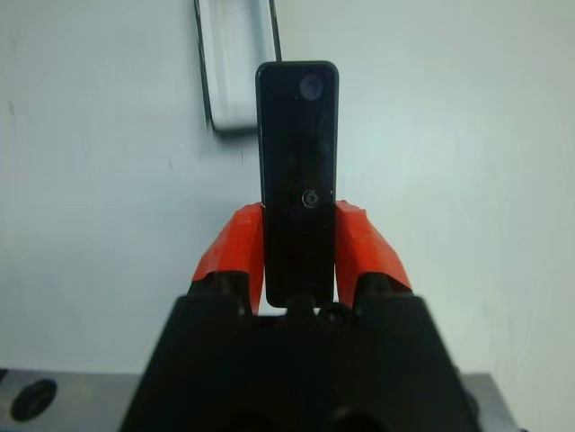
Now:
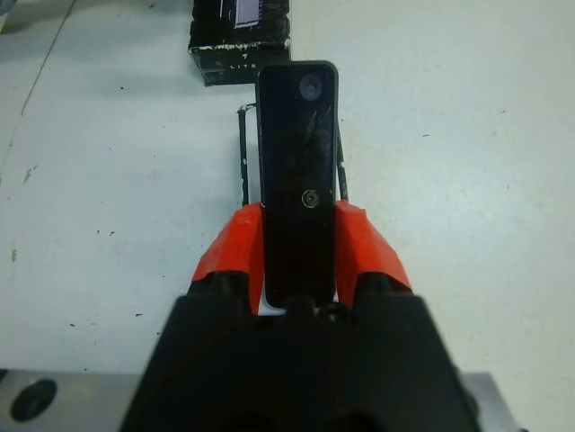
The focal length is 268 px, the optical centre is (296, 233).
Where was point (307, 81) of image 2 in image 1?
moved
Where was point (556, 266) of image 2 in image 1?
[438, 108]
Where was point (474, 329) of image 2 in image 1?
[376, 151]
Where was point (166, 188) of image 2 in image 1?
[138, 51]
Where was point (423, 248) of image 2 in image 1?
[343, 96]
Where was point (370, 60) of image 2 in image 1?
out of view
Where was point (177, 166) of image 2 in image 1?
[146, 32]
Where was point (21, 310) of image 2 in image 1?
[29, 152]
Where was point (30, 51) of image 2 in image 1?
out of view
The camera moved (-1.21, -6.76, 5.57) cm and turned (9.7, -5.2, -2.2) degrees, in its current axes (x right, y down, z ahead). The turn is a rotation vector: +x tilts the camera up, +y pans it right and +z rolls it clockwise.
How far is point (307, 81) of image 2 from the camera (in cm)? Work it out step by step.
Same point in image 1: it moved, so can't triangulate
Depth ≈ 9.6 cm
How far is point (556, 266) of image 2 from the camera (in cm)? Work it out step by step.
Same point in image 1: (438, 108)
Lens distortion: small
Without the rotation = (438, 108) rotated by (-9.7, 5.2, 2.2) degrees = (465, 160)
Shift in y = 160 - 266 = -106 px
Pixels from centre = 160 - 233 = -73 px
Depth = (focal length · move down - pixels from centre · move ahead) / shift = (268 · (-6.76) - (-73) · 5.57) / (-106) = (-1811.68 - (-406.61)) / (-106) = -1405.07 / (-106) = 13.3 cm
